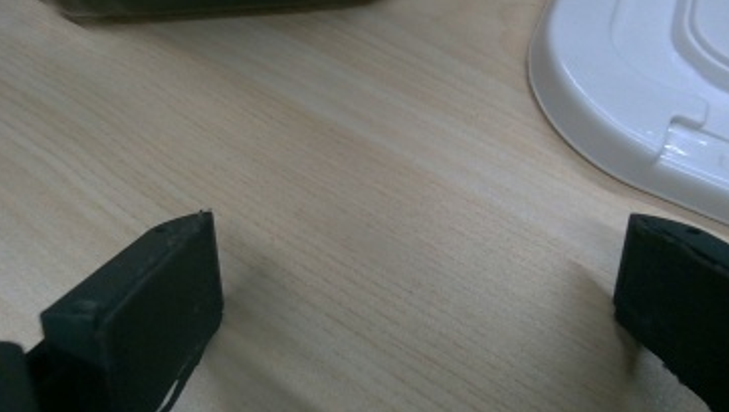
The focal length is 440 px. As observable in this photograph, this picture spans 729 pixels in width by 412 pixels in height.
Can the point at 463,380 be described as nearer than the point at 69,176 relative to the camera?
Yes

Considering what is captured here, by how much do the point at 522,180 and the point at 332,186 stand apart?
0.049 meters

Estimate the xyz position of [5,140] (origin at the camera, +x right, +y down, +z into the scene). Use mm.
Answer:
(-99, -18, 123)

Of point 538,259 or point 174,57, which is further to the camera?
point 174,57

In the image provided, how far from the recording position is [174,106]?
127 millimetres

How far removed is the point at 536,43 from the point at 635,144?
43 millimetres

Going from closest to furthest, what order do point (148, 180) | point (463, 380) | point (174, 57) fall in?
point (463, 380), point (148, 180), point (174, 57)

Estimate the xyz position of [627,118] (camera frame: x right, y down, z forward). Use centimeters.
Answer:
(6.5, -2.2, 10.6)

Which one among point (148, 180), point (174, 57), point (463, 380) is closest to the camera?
point (463, 380)

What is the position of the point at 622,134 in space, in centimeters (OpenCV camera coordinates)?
(6.4, -1.8, 10.5)

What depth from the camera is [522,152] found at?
11.6cm

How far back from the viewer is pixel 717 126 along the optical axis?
4.22 inches

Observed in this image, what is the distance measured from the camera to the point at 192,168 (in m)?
0.117

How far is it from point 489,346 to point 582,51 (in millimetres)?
82

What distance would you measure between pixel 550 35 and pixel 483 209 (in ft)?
0.178

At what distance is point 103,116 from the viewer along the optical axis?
0.413 feet

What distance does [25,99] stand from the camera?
13.0 centimetres

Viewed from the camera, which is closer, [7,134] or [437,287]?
[437,287]

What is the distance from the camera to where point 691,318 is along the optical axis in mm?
68

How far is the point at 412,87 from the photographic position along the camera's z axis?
0.127m

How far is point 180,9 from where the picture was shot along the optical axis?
138mm

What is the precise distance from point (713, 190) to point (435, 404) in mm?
83

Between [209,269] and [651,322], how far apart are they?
0.257ft
